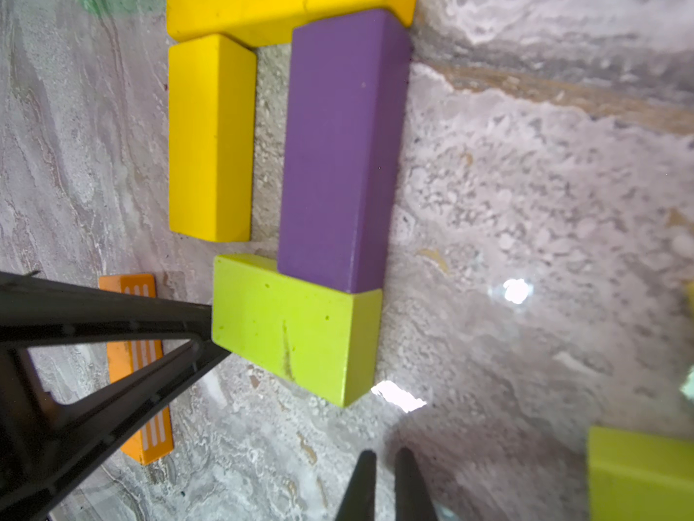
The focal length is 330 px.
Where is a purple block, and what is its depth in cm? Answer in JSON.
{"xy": [350, 53], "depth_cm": 7.6}
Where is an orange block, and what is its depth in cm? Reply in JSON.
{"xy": [148, 445], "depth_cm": 16.3}
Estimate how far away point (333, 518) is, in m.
0.07
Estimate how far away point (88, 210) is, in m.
0.20
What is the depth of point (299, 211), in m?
0.09
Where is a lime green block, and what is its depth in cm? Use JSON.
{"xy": [305, 329], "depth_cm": 9.3}
